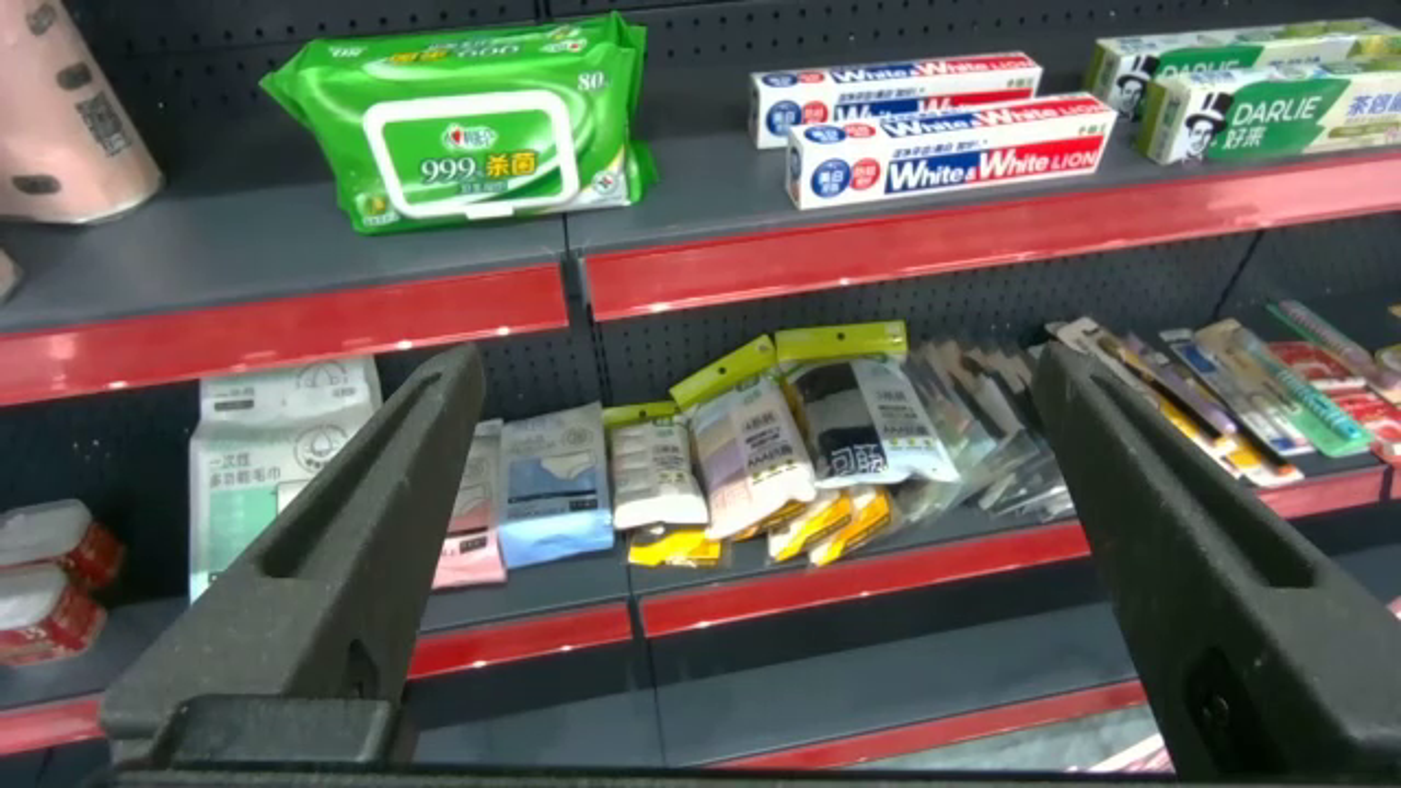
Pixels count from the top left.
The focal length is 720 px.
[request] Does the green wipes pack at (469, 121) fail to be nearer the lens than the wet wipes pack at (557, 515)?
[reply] No
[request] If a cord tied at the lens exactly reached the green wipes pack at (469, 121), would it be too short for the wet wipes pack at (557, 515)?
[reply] Yes
